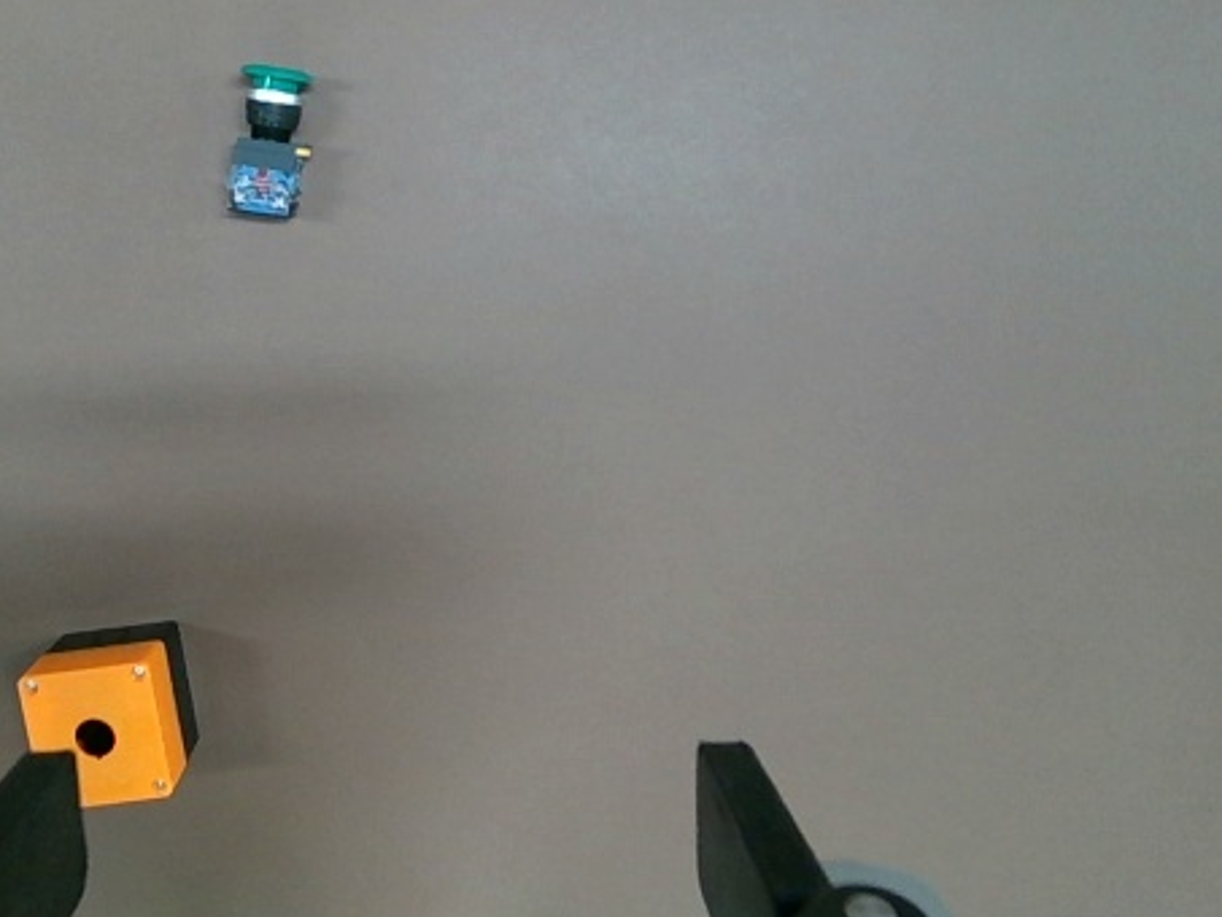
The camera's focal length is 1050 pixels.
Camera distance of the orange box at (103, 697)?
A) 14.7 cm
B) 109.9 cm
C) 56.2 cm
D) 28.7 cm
C)
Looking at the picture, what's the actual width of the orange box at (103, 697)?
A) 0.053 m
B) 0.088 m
B)
